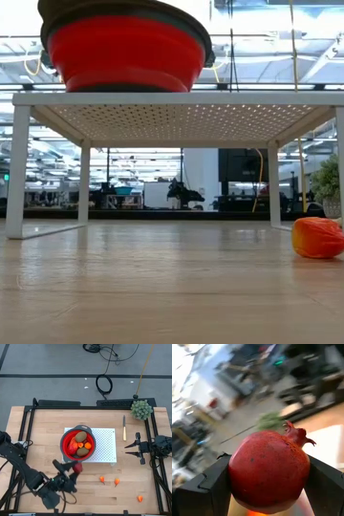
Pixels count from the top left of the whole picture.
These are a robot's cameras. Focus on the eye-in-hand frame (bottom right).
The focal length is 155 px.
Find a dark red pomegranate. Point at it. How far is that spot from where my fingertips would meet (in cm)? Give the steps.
Where the fingertips would meet: pixel (266, 458), depth ≈ 11.0 cm
Dark red pomegranate: pixel (269, 469), depth ≈ 7.8 cm
Forward = object depth − fingertip depth = 7.8 − 11.0 = -3.2 cm
Right of the fingertips ≈ -0.2 cm
Down from the fingertips ≈ 0.0 cm
Distance = √(forward² + right² + down²) = √((-3.2)² + (-0.2)² + 0.0²) = 3.2 cm
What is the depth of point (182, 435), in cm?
292.8
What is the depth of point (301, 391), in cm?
42.4
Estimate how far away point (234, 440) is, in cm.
448.4
